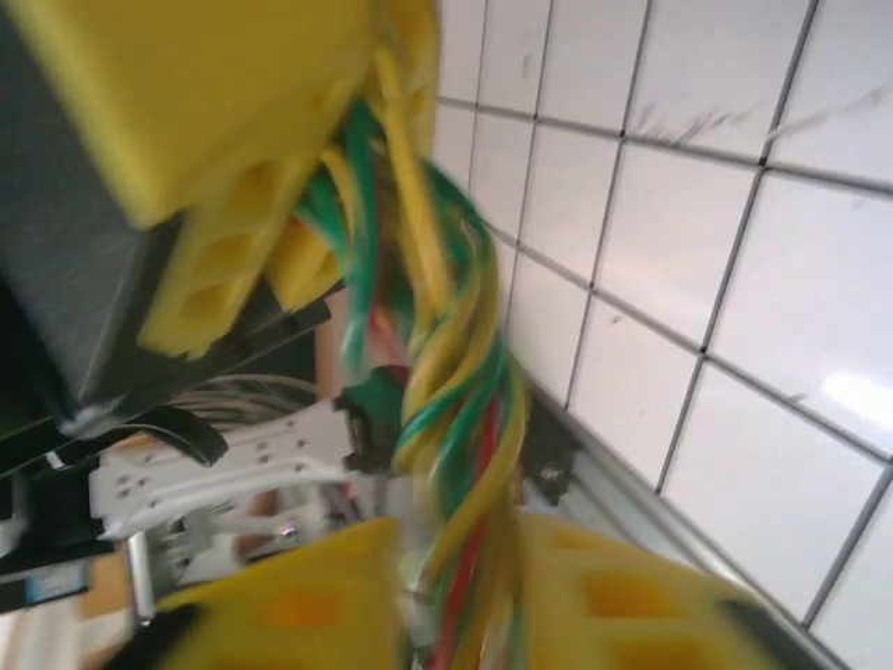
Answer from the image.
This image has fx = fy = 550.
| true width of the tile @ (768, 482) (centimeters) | 9.1 |
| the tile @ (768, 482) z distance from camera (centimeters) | 27.3 |
